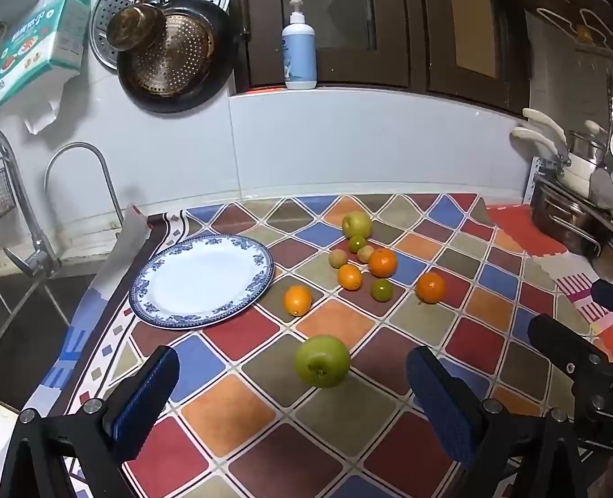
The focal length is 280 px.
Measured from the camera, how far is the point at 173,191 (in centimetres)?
50.7

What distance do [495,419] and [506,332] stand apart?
301 mm

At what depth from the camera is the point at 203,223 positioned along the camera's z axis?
516 mm

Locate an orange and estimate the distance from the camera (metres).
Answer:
(298, 300), 0.306 metres

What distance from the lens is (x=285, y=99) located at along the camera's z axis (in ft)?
1.446

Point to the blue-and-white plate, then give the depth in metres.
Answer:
[152, 311], 0.312 metres

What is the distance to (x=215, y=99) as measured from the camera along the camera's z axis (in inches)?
16.70

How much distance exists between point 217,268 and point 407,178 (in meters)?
0.418

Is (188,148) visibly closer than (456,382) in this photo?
No

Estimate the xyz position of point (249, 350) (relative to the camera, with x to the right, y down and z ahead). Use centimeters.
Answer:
(-6.1, 10.8, 27.4)

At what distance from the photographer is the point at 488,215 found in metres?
0.543

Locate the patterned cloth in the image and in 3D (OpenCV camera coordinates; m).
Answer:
(251,449), at (-0.044, 0.165, 0.180)

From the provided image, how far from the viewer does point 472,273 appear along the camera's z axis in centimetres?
37.4

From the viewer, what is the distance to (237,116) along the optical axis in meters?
0.448

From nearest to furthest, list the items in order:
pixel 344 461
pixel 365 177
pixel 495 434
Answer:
1. pixel 495 434
2. pixel 344 461
3. pixel 365 177

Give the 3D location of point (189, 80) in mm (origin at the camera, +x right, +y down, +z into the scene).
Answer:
(-188, -284, 364)

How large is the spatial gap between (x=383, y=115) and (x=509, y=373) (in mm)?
468

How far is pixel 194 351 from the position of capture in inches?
10.63

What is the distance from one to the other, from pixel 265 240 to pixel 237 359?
244 mm

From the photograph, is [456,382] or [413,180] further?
[413,180]
